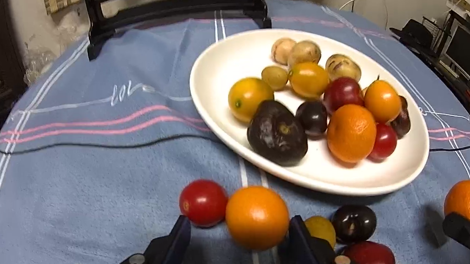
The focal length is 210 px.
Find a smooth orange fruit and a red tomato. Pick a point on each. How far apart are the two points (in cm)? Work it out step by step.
Smooth orange fruit: at (257, 214), depth ≈ 10.5 cm
Red tomato: at (203, 201), depth ≈ 12.0 cm
Gap in the image plane ≈ 3.0 cm
Depth gap = 12.0 - 10.5 = 1.5 cm
Total distance = sqrt(gap in the image plane^2 + depth gap^2) = sqrt(3.0^2 + 1.5^2) = 3.4 cm
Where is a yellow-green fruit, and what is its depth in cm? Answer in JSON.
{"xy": [320, 228], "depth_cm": 11.5}
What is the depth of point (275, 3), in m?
0.45
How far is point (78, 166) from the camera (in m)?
0.15
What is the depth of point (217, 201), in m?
0.12
